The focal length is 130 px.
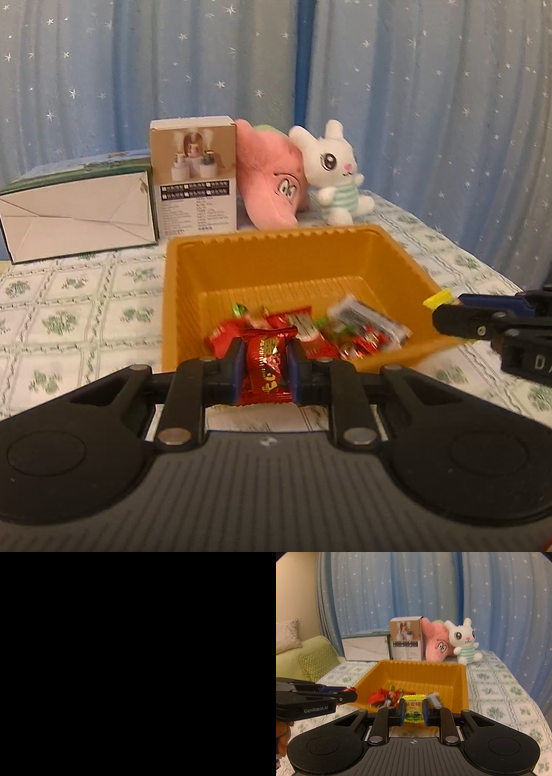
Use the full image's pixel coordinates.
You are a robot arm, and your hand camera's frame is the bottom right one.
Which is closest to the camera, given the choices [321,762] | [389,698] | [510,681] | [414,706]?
[321,762]

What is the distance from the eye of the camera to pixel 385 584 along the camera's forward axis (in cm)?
74.4

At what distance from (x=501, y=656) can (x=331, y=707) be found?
841 millimetres

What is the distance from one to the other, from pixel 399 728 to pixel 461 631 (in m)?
0.404

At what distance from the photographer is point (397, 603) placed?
32.67 inches

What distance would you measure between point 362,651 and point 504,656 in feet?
2.662

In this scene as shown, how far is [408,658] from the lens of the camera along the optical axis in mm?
575

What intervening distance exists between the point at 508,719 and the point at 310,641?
1.623 metres

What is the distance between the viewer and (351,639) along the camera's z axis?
569mm

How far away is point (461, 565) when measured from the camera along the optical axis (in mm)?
474

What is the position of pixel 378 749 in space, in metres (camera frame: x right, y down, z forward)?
(-0.016, 0.035, 0.049)

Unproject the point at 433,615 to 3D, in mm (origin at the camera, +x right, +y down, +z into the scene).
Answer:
(120, -335, 724)

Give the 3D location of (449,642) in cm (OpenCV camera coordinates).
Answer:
(15.0, -12.2, 51.3)

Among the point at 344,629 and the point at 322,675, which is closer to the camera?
the point at 322,675

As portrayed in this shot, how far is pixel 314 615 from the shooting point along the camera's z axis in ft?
3.821

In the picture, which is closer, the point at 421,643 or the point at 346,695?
the point at 346,695

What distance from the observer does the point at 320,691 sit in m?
0.170

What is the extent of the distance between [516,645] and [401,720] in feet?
2.661

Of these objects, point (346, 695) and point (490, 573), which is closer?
point (346, 695)

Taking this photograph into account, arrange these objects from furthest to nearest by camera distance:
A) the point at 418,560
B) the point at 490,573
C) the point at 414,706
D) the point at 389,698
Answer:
the point at 418,560 → the point at 490,573 → the point at 389,698 → the point at 414,706

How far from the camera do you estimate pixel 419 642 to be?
1.732 ft

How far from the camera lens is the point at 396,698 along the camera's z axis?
326 mm

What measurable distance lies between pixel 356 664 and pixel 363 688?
310 millimetres
